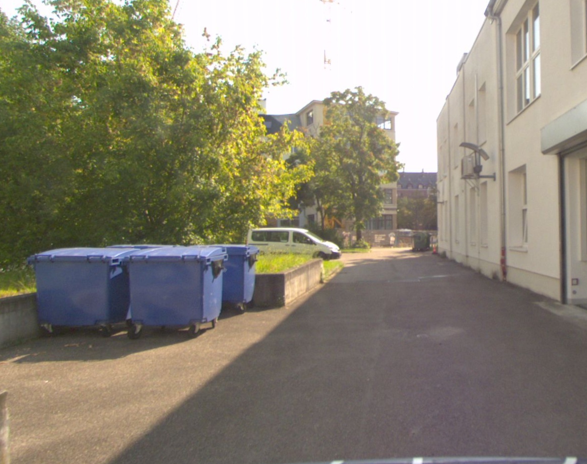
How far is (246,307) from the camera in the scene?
9.37 meters

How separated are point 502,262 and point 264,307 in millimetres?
7335

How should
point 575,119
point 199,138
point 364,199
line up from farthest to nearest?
1. point 364,199
2. point 199,138
3. point 575,119

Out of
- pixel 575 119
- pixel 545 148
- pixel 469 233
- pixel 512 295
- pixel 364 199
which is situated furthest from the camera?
pixel 364 199

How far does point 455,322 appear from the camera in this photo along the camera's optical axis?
26.7 ft

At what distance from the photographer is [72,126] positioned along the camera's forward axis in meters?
13.8

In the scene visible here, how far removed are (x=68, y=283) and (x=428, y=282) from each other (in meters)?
10.6

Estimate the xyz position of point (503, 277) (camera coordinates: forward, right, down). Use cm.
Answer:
(1291, 649, 143)

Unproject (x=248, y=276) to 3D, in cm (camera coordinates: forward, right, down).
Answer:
(946, -72, 88)

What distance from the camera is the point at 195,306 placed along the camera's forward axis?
733 centimetres

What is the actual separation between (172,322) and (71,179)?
18.9 feet

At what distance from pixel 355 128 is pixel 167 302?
119ft

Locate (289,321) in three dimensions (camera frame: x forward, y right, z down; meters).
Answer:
(9.03, 0.03, 1.72)

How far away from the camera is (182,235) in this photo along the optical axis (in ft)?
43.8

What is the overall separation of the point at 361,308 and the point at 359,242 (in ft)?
103

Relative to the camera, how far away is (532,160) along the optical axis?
9910 mm

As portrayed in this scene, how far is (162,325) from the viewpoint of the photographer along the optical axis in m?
7.45

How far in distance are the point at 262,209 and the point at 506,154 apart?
8.10 metres

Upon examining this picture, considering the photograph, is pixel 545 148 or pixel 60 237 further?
pixel 60 237

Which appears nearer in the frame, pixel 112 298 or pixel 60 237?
pixel 112 298

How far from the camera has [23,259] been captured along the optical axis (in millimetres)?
12011

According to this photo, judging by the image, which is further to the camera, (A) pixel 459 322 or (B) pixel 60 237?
(B) pixel 60 237

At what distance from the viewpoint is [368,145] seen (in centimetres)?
4494
